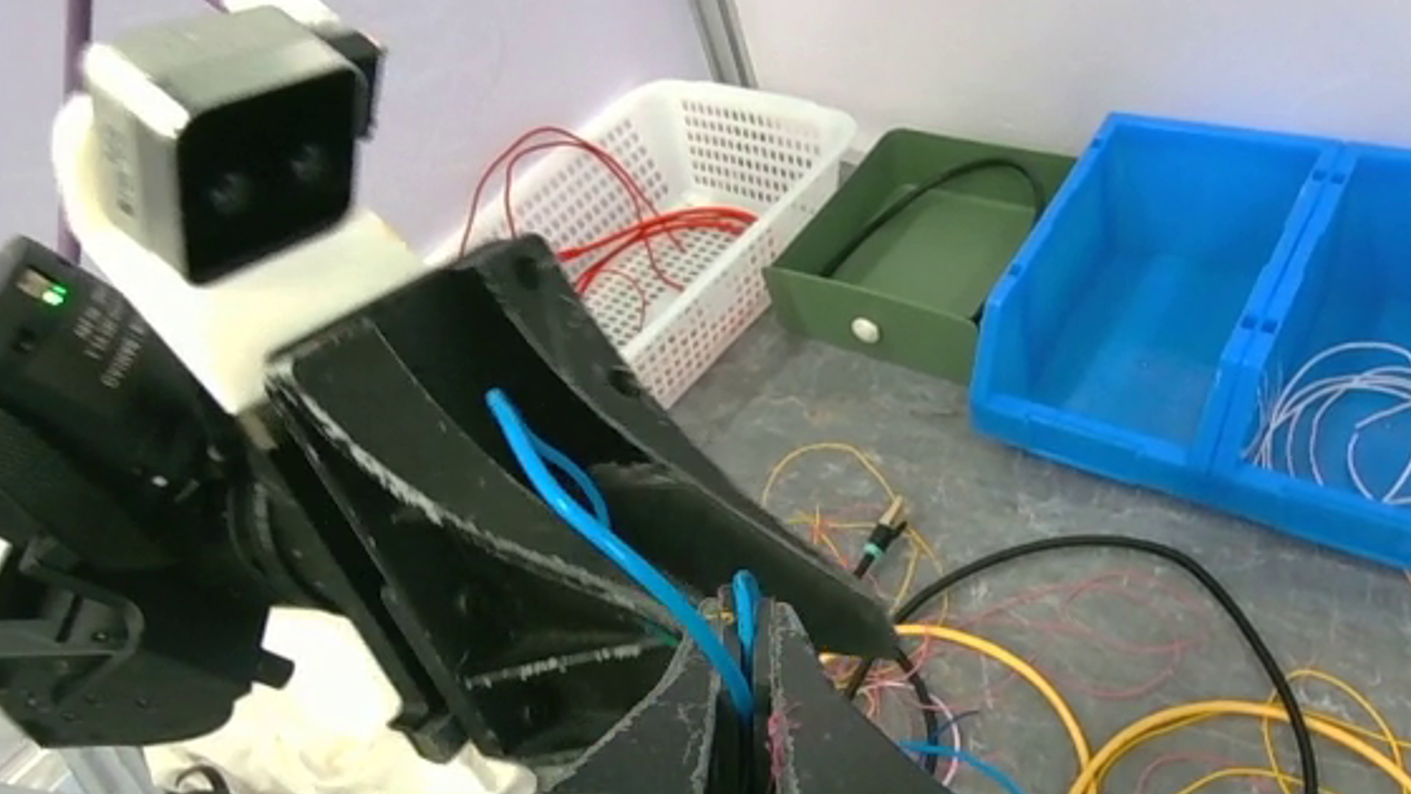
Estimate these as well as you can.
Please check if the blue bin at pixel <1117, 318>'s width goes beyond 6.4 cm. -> yep
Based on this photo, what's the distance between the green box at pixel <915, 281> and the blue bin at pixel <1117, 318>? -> 16.3 cm
